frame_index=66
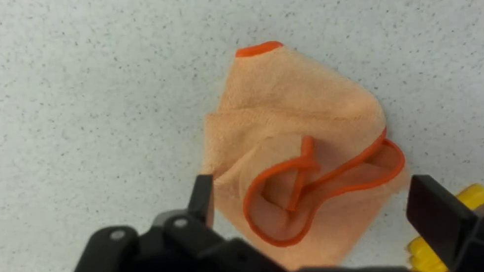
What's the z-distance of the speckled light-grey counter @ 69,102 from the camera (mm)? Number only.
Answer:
257
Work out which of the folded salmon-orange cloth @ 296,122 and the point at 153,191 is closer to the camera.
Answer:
folded salmon-orange cloth @ 296,122
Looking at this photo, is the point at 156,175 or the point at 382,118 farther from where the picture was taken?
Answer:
point at 156,175
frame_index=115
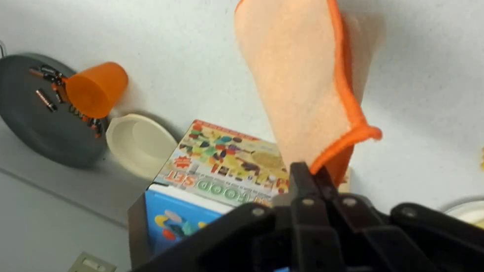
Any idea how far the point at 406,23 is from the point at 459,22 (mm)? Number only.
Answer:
58
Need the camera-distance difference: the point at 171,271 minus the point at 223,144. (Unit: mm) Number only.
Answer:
-510
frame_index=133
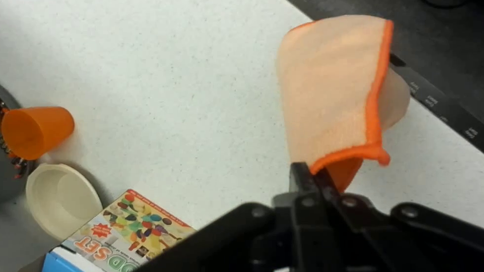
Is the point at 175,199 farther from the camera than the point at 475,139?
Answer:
yes
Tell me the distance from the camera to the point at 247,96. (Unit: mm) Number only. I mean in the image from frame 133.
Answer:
500
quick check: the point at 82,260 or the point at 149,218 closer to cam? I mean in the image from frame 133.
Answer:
point at 82,260
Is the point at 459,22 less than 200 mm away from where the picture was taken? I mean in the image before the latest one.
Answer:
no
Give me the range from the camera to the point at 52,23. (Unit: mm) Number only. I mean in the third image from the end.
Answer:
234
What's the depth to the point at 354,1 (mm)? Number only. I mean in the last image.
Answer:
1217
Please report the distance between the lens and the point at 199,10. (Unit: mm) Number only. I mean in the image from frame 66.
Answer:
232
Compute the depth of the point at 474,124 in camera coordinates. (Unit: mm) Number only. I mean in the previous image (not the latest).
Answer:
504
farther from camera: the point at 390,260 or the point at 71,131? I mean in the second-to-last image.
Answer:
point at 71,131
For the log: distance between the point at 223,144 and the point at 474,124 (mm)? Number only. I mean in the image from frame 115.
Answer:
368
